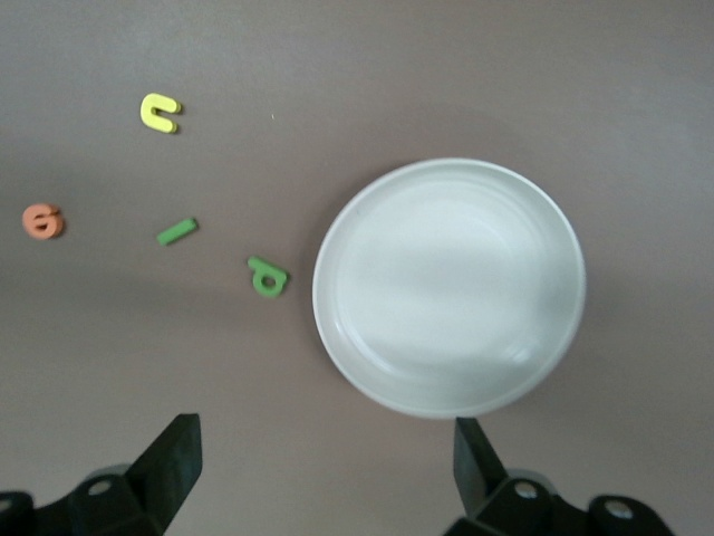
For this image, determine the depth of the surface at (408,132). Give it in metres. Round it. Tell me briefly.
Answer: 0.31m from the camera.
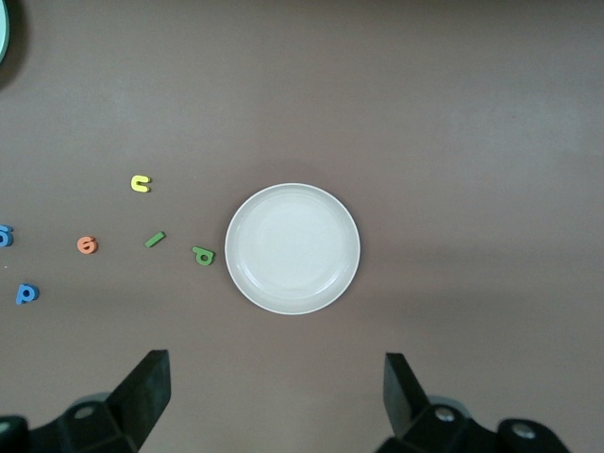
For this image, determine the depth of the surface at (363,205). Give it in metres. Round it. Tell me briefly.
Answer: 0.55m from the camera.
